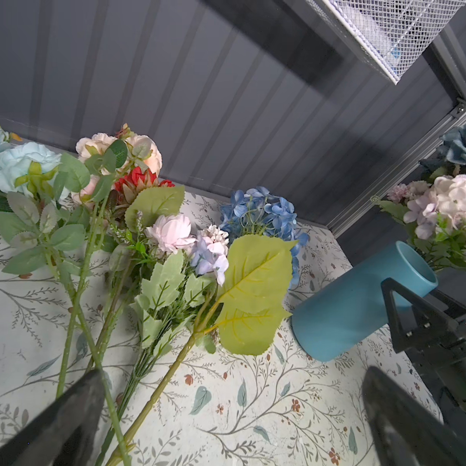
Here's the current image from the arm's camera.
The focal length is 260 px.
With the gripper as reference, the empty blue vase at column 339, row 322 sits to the right.
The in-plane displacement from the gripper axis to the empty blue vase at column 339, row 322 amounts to 166 millimetres to the right and 204 millimetres down.
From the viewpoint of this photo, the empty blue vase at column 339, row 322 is 397 millimetres away.
